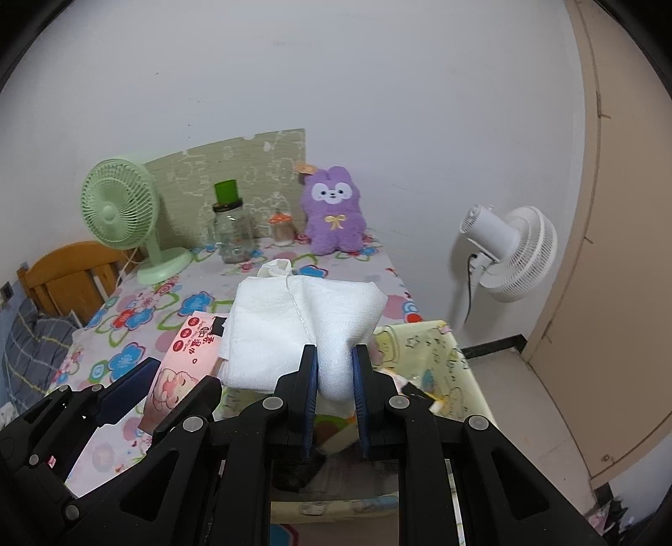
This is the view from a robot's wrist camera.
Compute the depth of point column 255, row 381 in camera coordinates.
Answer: 118 millimeters from the camera.
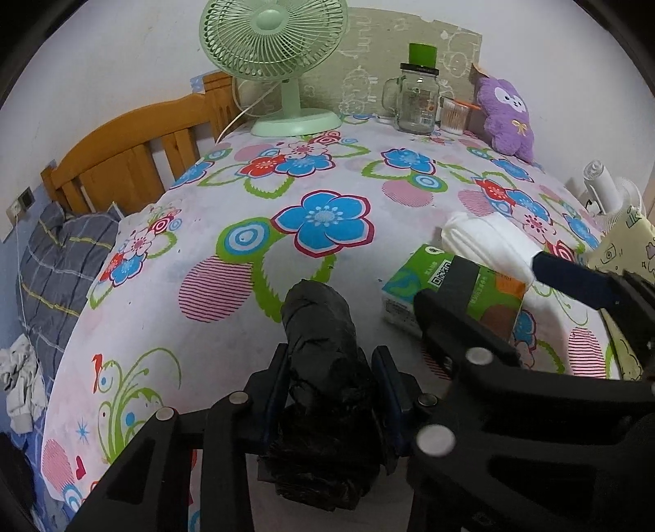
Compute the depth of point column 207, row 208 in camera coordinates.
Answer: 225 millimeters from the camera.
